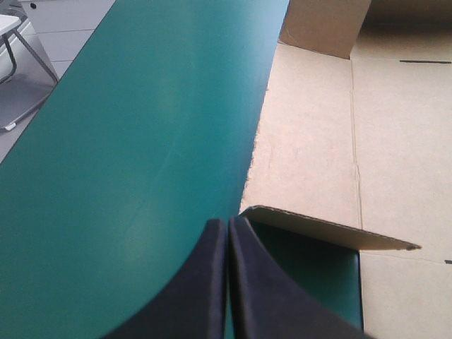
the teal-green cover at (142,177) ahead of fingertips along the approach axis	8.8 in
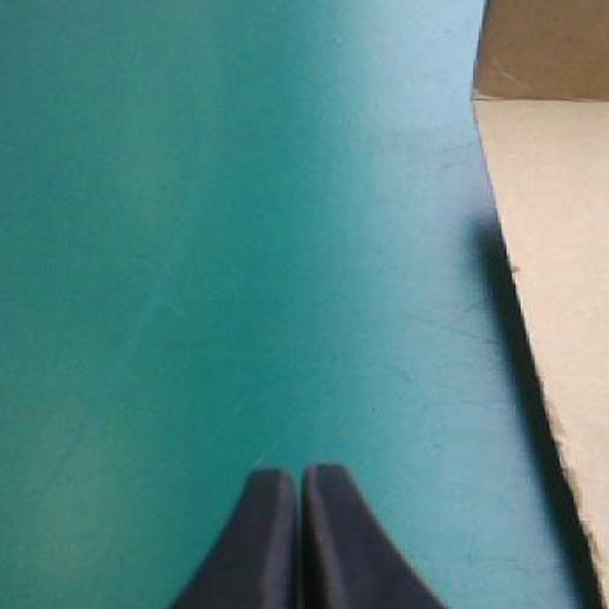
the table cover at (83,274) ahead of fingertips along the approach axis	10.8 in
